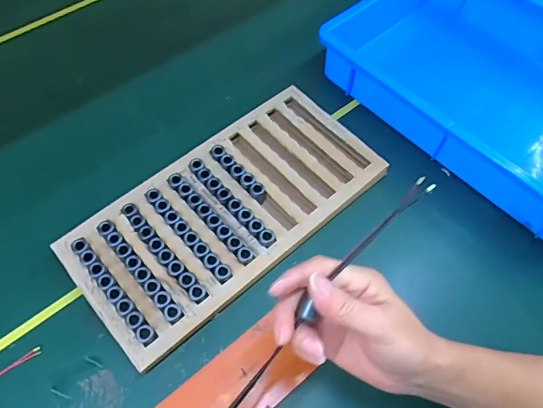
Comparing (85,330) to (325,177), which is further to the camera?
(325,177)

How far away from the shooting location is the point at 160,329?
1.388ft

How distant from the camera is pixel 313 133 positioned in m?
0.54

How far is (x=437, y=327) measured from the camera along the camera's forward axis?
474 millimetres

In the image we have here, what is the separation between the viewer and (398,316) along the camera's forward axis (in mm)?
323

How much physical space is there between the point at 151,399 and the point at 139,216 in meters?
0.19

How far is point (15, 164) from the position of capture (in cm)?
66.5

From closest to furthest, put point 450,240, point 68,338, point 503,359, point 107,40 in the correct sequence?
point 503,359 < point 68,338 < point 450,240 < point 107,40

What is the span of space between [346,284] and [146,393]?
0.23 meters

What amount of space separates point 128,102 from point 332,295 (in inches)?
22.21

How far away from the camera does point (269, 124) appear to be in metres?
0.54

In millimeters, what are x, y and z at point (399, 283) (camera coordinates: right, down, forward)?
(147, 91, 493)

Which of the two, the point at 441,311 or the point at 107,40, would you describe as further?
the point at 107,40

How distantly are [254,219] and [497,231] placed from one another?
0.957 feet

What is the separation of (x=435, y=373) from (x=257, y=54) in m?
0.54

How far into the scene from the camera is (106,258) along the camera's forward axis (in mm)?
460

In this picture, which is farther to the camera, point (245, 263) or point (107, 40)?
point (107, 40)

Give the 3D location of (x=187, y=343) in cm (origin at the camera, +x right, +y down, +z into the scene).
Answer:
(-8.6, 14.1, 43.5)

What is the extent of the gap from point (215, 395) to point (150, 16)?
2.063 feet

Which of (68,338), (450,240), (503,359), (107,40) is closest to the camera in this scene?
(503,359)

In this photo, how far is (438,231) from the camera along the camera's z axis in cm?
50.6

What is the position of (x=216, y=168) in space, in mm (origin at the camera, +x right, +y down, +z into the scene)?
(-65, -43, 512)

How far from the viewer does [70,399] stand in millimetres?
412
